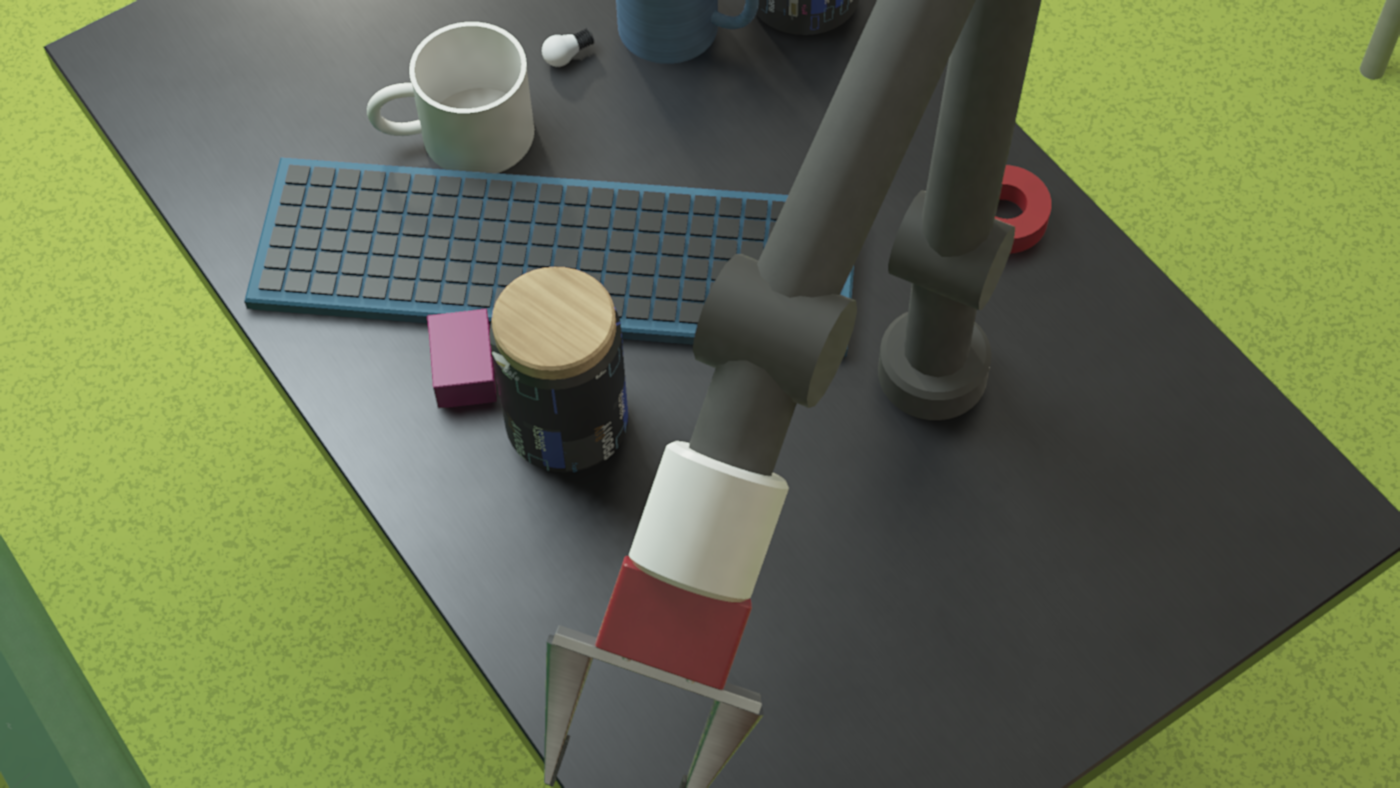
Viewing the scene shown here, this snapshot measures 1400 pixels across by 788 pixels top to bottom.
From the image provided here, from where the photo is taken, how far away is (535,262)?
1540 millimetres

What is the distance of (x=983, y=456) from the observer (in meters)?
1.472

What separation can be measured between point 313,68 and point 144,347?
0.697 metres

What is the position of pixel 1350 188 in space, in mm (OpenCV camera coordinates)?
(716, -226, 2345)

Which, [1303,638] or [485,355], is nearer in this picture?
[485,355]

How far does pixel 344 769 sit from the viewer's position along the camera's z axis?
201.1 cm

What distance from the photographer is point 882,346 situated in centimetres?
148.1

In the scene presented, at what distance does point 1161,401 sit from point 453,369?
49.5cm

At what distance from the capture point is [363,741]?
2026 mm

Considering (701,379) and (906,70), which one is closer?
(906,70)

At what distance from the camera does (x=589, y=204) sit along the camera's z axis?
1.569m

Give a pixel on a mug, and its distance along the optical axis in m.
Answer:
(466,82), 1.632 m

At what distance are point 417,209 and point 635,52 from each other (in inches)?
8.82

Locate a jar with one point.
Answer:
(560, 369)

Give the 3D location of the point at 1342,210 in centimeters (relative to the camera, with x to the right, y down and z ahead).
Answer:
(70.2, -20.1, 233.0)

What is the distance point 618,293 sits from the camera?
1525mm

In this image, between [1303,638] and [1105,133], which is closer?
[1303,638]

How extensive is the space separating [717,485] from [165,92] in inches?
30.88

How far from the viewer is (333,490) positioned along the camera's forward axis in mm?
2166
